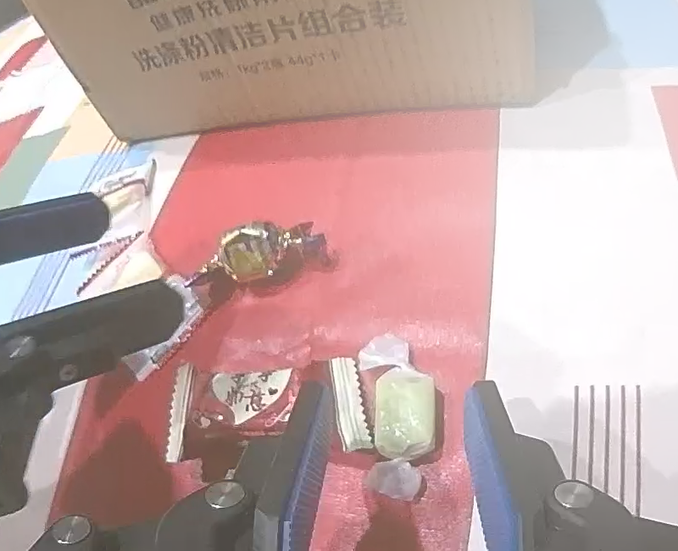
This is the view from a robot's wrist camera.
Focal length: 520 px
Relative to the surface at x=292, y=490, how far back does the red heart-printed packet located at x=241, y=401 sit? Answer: Roughly 6.8 cm.
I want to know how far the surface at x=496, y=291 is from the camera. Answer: Roughly 16.7 cm.
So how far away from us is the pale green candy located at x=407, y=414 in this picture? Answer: Roughly 14.5 cm.
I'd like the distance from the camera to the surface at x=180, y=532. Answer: About 7.2 cm from the camera.
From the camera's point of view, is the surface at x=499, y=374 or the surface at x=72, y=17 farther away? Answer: the surface at x=72, y=17
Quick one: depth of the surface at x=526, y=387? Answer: Roughly 14.6 cm.
